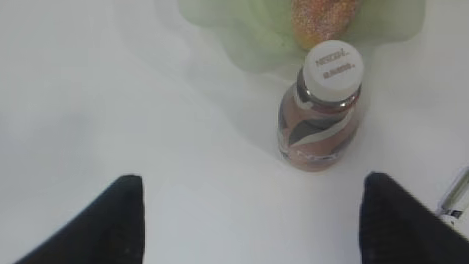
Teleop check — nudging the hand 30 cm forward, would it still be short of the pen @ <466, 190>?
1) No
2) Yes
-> 1
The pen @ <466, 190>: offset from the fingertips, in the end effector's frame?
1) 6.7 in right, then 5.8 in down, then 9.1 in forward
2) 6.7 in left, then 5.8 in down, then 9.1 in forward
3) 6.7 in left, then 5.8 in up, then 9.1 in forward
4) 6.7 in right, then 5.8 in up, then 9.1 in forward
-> 1
